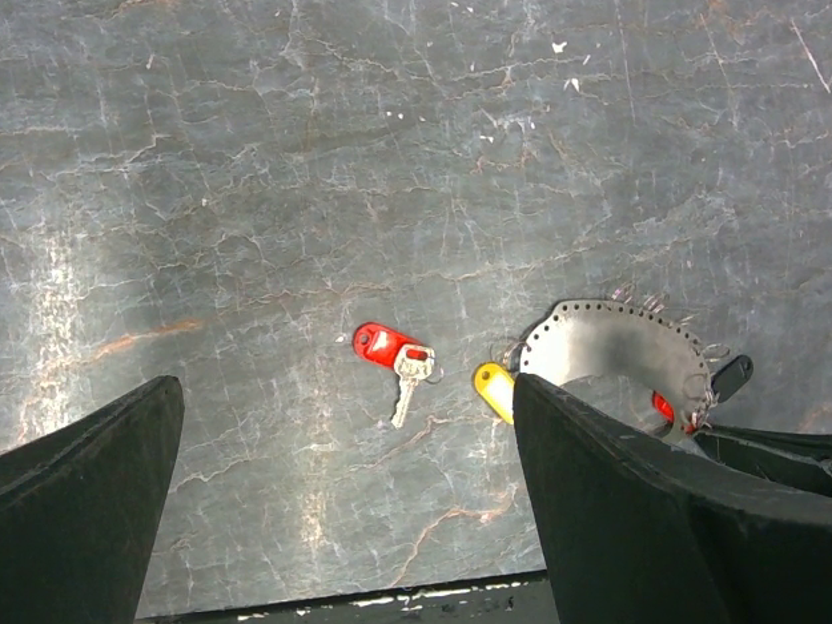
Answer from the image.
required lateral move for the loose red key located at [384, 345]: Right.
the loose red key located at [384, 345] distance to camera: 338 mm.
